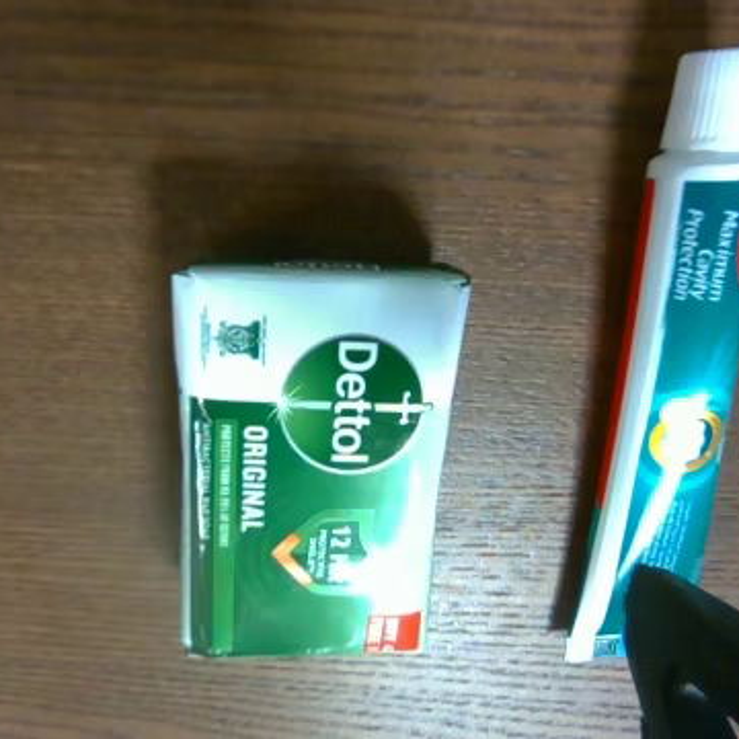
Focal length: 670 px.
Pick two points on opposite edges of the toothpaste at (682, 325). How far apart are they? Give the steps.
Physical span ≈ 14.1 cm
Edge pixels: (620, 655), (736, 48)
Span in the image = √((736 − 620)² + (655 − 48)²) = 618 px
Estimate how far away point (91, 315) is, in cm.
15.2
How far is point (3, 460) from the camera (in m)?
0.161
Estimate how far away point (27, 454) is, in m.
0.161
